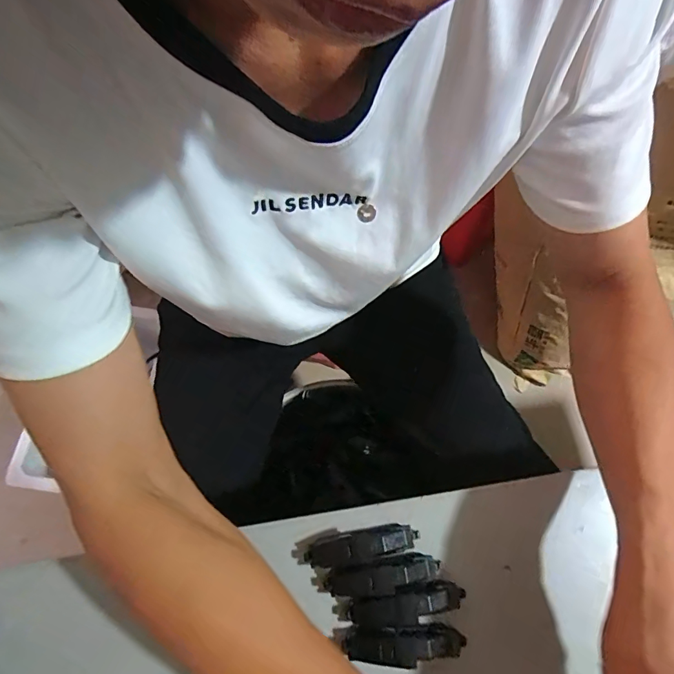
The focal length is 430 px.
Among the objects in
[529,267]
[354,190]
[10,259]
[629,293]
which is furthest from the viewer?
[529,267]

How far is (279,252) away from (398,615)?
254 mm

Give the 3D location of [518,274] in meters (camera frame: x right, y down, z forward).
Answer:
(0.326, -0.113, 0.770)

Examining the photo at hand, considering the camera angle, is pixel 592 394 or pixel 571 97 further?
pixel 592 394

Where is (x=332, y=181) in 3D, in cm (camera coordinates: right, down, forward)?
(-0.3, -9.2, 25.6)

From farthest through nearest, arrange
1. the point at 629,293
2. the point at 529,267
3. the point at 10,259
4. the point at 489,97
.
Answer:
the point at 529,267 > the point at 629,293 > the point at 489,97 > the point at 10,259

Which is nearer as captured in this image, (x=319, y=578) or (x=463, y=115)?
(x=463, y=115)

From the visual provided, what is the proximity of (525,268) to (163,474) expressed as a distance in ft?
2.263

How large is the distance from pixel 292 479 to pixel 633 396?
0.366 metres

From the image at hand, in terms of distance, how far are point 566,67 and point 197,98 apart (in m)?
0.183

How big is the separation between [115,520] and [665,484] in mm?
316

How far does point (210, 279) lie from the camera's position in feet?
0.846

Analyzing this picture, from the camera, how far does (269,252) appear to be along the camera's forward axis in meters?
0.289

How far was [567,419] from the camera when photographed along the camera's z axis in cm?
91.2

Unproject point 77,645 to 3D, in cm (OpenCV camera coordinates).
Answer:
(-17.4, 20.7, 28.8)

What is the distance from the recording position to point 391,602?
28.5cm

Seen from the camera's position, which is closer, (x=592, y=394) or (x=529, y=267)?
(x=592, y=394)

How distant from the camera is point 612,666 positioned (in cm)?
23.3

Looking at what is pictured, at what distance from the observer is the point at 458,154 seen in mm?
252

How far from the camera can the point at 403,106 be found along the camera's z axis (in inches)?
9.15

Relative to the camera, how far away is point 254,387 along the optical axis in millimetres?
509

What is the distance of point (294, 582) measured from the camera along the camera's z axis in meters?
0.308

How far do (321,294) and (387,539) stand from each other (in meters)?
0.186
